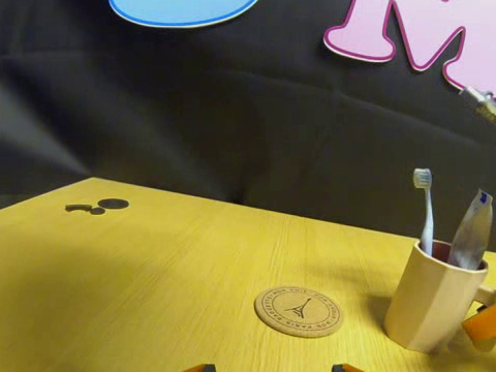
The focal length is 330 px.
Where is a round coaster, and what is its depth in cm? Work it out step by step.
Position in the image: (299, 311)
Opposite edges: (254, 301), (342, 323)
Size in pixels = sqrt((342 - 254)^2 + (323 - 301)^2) = 91 px
Real size ≈ 9.0 cm
Depth = focal length * real size / size in pixels = 330 * 9.0 / 91 = 32.6 cm
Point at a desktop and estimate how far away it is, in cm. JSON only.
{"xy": [55, 309], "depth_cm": 23.5}
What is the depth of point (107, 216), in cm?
45.1
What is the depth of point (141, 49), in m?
0.445
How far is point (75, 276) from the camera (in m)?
0.290
